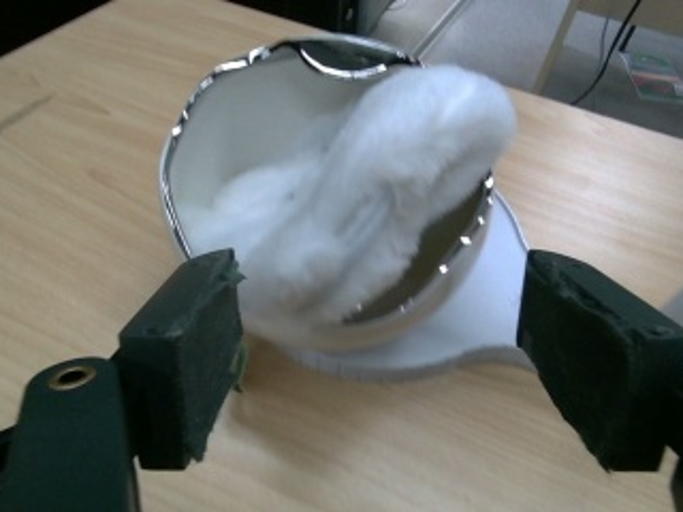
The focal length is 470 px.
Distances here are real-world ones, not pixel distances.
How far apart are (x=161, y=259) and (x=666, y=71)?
2049 millimetres

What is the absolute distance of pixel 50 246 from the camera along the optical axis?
263 millimetres

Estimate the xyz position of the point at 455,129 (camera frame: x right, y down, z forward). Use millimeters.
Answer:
(34, -38, 138)

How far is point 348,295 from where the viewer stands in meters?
0.135

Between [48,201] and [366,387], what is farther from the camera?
[48,201]

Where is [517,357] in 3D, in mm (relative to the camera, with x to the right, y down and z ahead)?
(86, 50, 226)

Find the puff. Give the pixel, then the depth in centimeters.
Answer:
[393, 180], 13.0 centimeters

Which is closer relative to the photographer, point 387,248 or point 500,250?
point 387,248

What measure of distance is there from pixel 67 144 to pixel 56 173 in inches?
1.21

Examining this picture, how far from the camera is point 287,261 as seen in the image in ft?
0.409

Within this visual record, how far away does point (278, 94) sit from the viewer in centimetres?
20.9

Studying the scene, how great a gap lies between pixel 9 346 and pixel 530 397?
25.3cm

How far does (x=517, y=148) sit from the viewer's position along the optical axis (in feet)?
1.107

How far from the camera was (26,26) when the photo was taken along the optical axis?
101.6 centimetres

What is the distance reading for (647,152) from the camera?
34.3 cm

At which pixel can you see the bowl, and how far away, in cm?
(214, 161), 21.6 cm

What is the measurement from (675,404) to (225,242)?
0.444ft

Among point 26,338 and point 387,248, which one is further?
point 26,338

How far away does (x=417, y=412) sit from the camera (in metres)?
0.214
